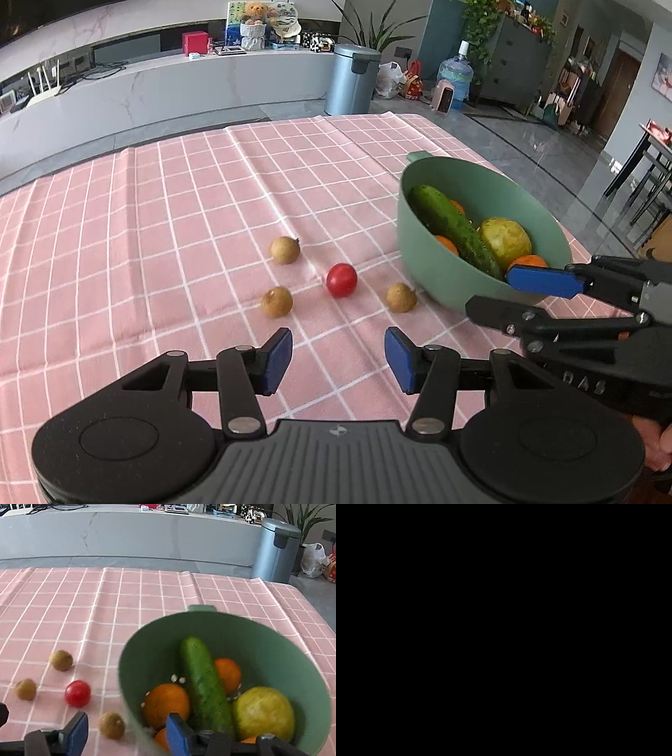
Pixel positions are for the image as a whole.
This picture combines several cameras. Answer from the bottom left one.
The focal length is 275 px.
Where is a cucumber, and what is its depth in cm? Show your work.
Position in the image: (204, 689)
Edges: (189, 693), (221, 685)
Apparent size = √((221 − 189)² + (693 − 685)²) = 33 px
True size ≈ 3.1 cm
Distance = focal length × true size ÷ apparent size = 275 × 3.1 ÷ 33 = 25.8 cm
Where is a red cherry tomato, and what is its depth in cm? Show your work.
Position in the image: (78, 694)
Edges: (64, 694), (91, 694)
Apparent size = 91 − 64 = 27 px
True size ≈ 2.8 cm
Distance = focal length × true size ÷ apparent size = 275 × 2.8 ÷ 27 = 28.5 cm
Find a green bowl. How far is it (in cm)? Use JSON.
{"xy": [288, 669], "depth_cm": 25.0}
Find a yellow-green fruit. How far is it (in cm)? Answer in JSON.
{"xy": [265, 713], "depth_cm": 21.0}
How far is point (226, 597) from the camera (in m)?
0.477
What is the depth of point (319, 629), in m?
0.415
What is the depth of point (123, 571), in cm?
54.0
